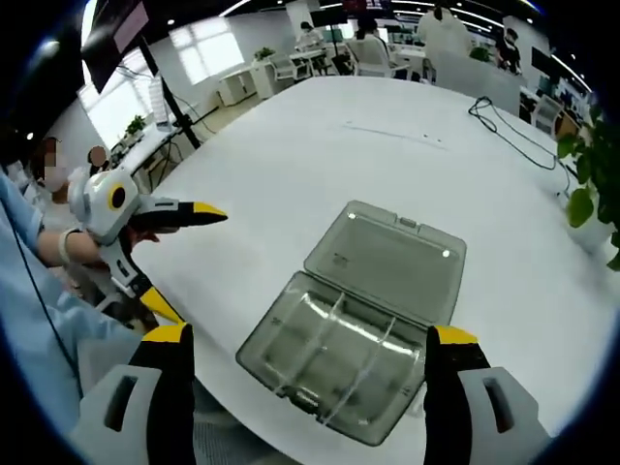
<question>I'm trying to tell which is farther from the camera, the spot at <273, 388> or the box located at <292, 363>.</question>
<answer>the box located at <292, 363></answer>
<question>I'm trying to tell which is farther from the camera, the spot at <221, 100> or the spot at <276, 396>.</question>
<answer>the spot at <221, 100></answer>
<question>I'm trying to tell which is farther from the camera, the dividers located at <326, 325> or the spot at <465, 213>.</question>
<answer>the spot at <465, 213></answer>
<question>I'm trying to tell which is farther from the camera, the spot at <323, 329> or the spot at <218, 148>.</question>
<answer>the spot at <218, 148></answer>
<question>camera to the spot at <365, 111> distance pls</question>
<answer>about 49.2 cm</answer>
